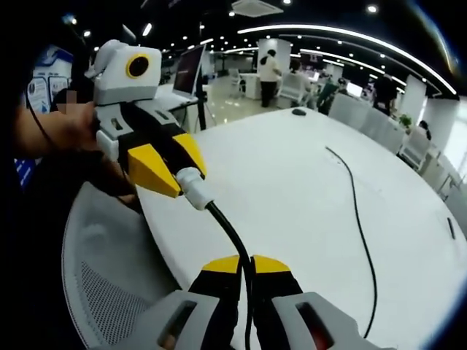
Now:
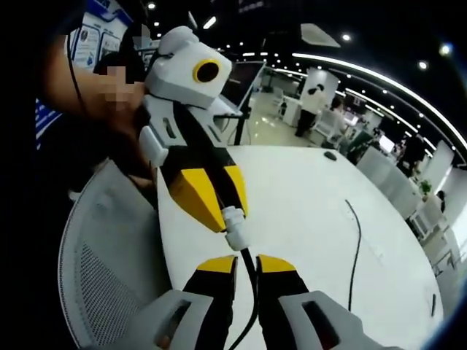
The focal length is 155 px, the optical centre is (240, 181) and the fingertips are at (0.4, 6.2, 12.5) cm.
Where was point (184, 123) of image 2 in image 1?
[131, 115]
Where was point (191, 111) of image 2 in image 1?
[138, 105]
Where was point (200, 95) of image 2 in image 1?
[140, 88]
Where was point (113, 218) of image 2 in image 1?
[105, 235]
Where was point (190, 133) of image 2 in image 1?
[136, 121]
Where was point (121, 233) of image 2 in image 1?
[116, 247]
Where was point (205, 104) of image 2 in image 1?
[148, 94]
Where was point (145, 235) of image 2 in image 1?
[140, 243]
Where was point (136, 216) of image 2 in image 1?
[128, 228]
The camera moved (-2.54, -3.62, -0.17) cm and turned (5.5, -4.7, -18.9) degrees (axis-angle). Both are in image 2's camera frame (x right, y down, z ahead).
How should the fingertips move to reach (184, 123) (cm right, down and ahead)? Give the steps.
In image 1: (131, 115)
Lens distortion: too large to triangulate
Depth ≈ 13.3 cm
Right of the camera ≈ -5.3 cm
Down from the camera ≈ -5.5 cm
Offset = (right, down, depth) - fingertips = (-5.3, -5.5, 13.3) - (0.4, 6.2, 12.5) = (-5.7, -11.7, 0.8) cm
Between the fingers? no
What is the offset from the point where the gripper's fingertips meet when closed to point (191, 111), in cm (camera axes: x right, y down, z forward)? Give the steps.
In image 1: (138, 105)
Lens distortion: too large to triangulate
Depth ≈ 13.5 cm
Right of the camera ≈ -4.8 cm
Down from the camera ≈ -6.9 cm
Offset = (right, down, depth) - fingertips = (-4.8, -6.9, 13.5) - (0.4, 6.2, 12.5) = (-5.2, -13.1, 1.0) cm
Between the fingers? no
